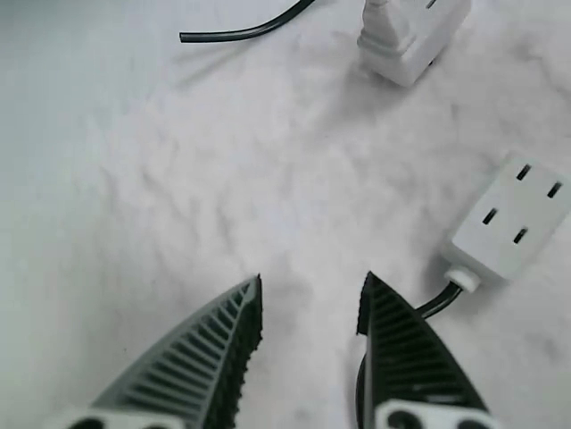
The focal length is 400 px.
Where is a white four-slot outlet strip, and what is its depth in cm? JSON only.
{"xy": [513, 219], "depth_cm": 14.4}
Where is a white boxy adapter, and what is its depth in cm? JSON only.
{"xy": [410, 37], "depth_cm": 16.8}
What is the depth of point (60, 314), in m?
0.197
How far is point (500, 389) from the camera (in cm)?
14.6
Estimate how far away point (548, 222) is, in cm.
14.2
